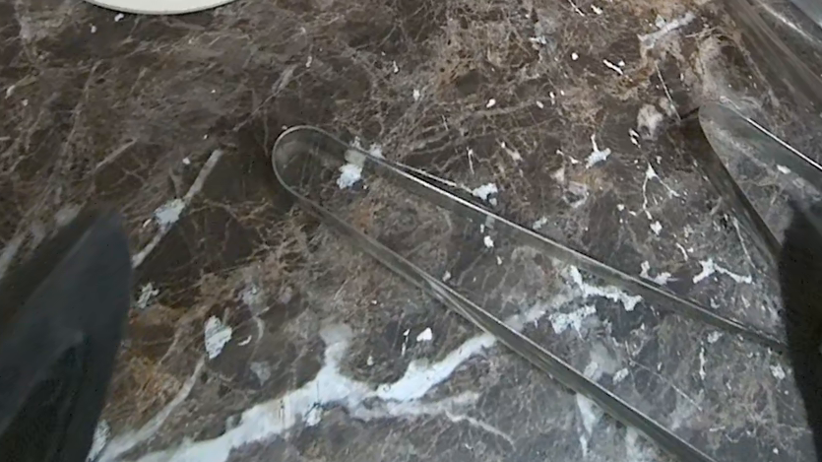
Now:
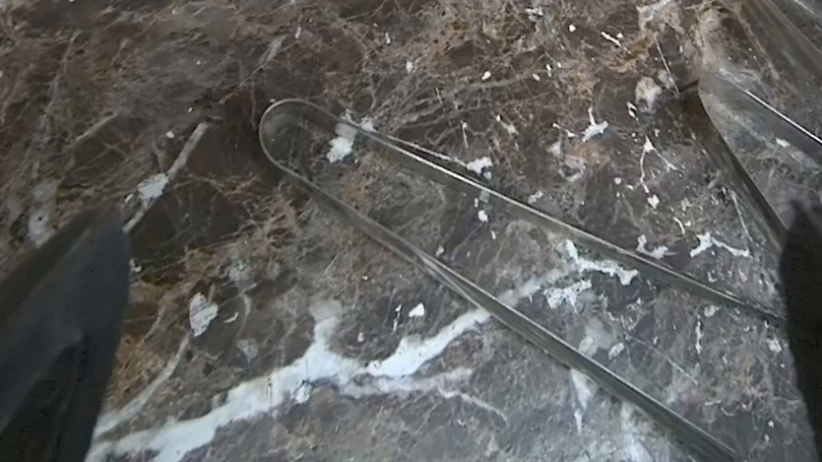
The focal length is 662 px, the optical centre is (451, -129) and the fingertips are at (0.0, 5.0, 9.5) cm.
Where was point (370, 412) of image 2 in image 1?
[379, 434]
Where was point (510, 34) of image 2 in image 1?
[514, 63]
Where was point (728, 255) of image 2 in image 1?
[731, 281]
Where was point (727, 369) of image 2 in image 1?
[731, 396]
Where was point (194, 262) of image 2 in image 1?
[209, 286]
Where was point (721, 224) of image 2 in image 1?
[723, 250]
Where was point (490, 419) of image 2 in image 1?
[497, 443]
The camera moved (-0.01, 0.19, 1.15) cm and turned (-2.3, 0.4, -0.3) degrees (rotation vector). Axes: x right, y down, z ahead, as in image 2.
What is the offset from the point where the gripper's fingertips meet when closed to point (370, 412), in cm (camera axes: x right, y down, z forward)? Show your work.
Same point in image 1: (379, 434)
Lens distortion: small
With the camera's turn undone = (379, 434) rotated by (2.3, -0.4, 0.3) degrees = (374, 390)
Shift in y = 390 - 412 = -22 px
Pixels from centre = 390 - (-129) = 519 px
Depth = (focal length × move down - pixels from centre × move ahead) / shift = (662 × 0.19 - 519 × 1.15) / (-22) = (125.78 - 596.85) / (-22) = -471.07 / (-22) = 21.4 cm
Right of the camera ≈ -2.6 cm
Down from the camera ≈ 16.4 cm
Offset = (right, down, depth) - fingertips = (-2.6, 16.4, 21.4) - (0.0, 5.0, 9.5) = (-2.6, 11.4, 11.9) cm
Between the fingers? no
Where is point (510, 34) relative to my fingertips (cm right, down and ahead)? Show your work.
Same point in image 1: (514, 63)
Lens distortion: small
With the camera's turn undone = (514, 63) rotated by (2.3, -0.4, 0.3) degrees = (508, 35)
Shift in x = 508 - 510 = -2 px, too small to triangulate
Depth ≈ 29.4 cm
Right of the camera ≈ 2.6 cm
Down from the camera ≈ 6.8 cm
Offset = (right, down, depth) - fingertips = (2.6, 6.8, 29.4) - (0.0, 5.0, 9.5) = (2.6, 1.8, 19.9) cm
Between the fingers? no
